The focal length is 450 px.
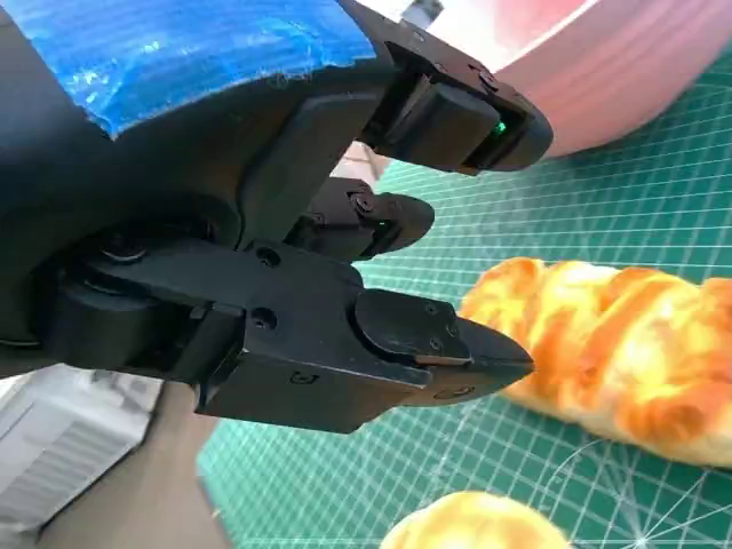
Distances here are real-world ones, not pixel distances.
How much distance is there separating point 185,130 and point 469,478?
0.185m

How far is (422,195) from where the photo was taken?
1.267 feet

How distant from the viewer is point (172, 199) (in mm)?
62

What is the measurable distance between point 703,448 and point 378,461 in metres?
0.156

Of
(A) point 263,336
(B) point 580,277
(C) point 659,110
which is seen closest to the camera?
(A) point 263,336

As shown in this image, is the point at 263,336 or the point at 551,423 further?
the point at 551,423

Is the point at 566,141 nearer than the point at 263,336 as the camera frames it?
No

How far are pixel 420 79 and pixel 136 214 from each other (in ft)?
0.200

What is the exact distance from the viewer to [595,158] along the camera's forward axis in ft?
0.837

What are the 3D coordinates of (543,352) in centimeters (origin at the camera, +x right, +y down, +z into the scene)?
(6.3, 2.6, 15.7)

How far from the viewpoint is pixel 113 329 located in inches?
2.40

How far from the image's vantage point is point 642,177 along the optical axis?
0.731ft

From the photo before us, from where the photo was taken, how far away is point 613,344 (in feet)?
0.450

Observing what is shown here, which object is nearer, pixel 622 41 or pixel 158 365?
pixel 158 365

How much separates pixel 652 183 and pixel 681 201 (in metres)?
0.021

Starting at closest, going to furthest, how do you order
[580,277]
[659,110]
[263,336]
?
[263,336] → [580,277] → [659,110]

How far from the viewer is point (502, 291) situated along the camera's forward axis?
0.196 meters

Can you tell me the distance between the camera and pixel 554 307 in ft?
0.533

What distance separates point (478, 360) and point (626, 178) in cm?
18.3

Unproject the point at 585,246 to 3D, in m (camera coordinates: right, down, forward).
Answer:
(0.110, -0.015, 0.223)

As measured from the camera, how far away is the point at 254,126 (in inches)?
2.42

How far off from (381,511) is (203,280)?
0.191 meters

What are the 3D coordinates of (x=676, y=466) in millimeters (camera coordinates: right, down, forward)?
(100, 60, 142)
